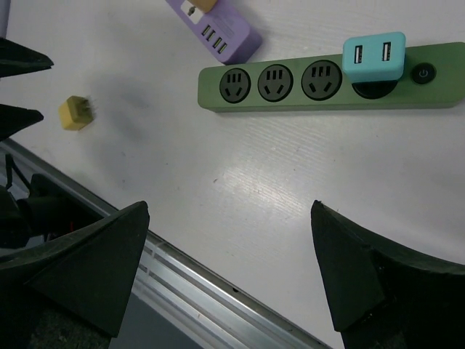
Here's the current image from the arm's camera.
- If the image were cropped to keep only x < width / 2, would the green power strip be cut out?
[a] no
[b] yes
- b
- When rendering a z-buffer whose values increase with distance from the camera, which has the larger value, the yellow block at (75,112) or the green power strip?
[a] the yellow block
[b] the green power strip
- a
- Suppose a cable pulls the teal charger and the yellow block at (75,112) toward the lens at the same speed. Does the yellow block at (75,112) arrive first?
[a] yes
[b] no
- b
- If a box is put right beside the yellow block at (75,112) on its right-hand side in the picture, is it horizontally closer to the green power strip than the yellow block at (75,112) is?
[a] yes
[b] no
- a
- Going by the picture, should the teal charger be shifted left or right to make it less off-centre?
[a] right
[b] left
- b
